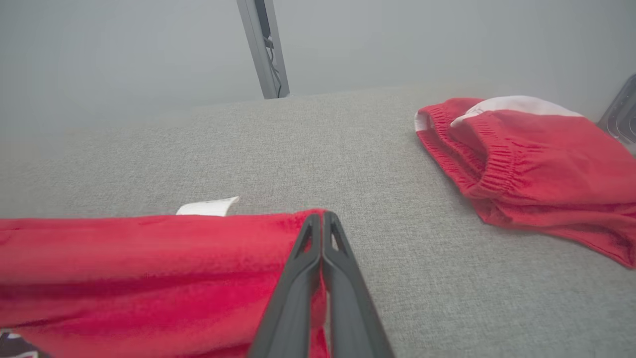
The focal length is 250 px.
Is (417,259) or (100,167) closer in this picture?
(417,259)

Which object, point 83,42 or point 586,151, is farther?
point 83,42

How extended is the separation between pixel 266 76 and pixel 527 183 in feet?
1.936

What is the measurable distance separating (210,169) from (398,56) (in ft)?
1.741

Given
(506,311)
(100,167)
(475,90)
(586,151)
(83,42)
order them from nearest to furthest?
(506,311) < (586,151) < (100,167) < (475,90) < (83,42)

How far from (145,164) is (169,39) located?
1.457 feet

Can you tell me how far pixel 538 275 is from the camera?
0.482 feet

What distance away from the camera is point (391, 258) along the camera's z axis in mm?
159

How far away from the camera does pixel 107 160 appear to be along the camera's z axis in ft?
0.888

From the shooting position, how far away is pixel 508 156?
15.1 cm

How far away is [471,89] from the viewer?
33.5cm

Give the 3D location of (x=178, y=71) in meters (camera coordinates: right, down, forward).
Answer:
(-0.332, -0.302, 0.575)

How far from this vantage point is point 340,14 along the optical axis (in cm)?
51.1

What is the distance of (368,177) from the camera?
8.15 inches

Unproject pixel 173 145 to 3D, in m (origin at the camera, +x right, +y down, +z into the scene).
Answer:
(-0.164, -0.060, 0.277)

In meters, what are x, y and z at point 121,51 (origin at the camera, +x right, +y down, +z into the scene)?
(-0.446, -0.335, 0.541)

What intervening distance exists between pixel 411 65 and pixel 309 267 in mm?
641

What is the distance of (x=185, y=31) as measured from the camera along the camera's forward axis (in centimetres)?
51.9

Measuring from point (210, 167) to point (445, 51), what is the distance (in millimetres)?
589

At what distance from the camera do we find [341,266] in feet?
0.245

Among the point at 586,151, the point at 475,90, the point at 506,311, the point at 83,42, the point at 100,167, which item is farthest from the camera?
the point at 83,42

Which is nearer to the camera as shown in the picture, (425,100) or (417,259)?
(417,259)

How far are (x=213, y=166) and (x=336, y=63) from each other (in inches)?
18.50
